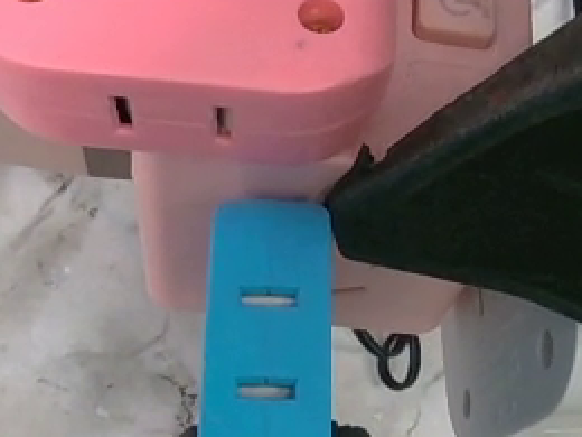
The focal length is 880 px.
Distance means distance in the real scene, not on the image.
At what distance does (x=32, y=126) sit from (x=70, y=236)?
0.118 m

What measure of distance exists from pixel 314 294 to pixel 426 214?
0.018 metres

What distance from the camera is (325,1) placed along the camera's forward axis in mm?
115

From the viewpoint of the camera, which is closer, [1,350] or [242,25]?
[242,25]

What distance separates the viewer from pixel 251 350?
0.360 ft

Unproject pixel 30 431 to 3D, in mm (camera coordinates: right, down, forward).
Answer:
(-67, 55, 222)

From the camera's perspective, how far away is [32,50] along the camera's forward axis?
10.8 centimetres

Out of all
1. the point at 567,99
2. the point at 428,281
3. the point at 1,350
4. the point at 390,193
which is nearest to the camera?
the point at 567,99

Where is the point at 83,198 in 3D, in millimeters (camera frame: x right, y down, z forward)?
(-53, -5, 231)

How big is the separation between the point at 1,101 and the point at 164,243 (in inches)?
1.49

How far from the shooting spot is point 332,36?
112 mm

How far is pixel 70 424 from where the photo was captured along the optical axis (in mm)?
225

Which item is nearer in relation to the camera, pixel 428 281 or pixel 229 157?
pixel 229 157

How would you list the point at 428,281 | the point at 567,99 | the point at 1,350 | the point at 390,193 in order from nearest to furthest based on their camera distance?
the point at 567,99 < the point at 390,193 < the point at 428,281 < the point at 1,350

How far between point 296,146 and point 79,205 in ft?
0.416

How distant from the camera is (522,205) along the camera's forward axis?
11.0 cm

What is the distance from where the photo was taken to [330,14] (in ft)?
0.381

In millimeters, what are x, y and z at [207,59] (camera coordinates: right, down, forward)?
(-10, -19, 109)

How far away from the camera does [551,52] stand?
0.096m

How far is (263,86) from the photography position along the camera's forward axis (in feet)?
0.354

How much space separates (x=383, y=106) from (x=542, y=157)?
0.032 metres

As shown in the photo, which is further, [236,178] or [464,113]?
[236,178]
